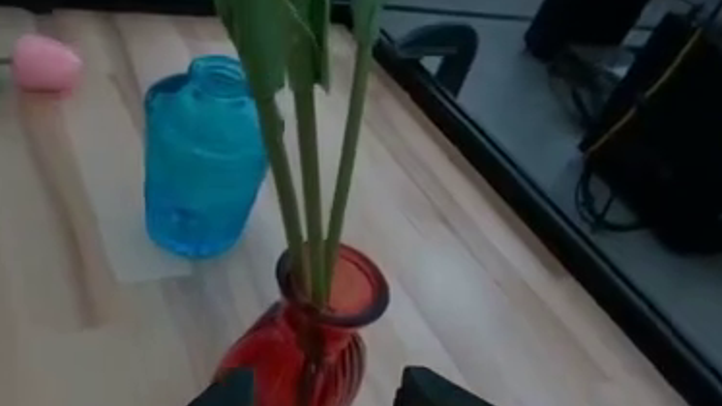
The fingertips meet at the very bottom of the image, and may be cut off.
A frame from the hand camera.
Going 50 centimetres along the direction the fingers point: short of the pink bud seen at <47, 62> still? Answer yes or no. -> No.
How much farther forward along the gripper's axis is the red vase seen at <300, 347> than the fingertips in cm? -> 9.0
What left-right shift would put the TCP in line with the pink bud seen at <47, 62> in cm? Use signs: + is right. -> -16.1
How far off is the stem seen at <300, 115> from the fingertips in each gripper direction in cm? Use signs: + is right and up and forward. -> -0.5, 4.1, 5.3
In the gripper's camera frame: up or down to point at the pink bud seen at <47, 62>? -> up
How far must I translate sideways so my jaws align with the red vase seen at <300, 347> in cm? Count right as positive. -> -0.2
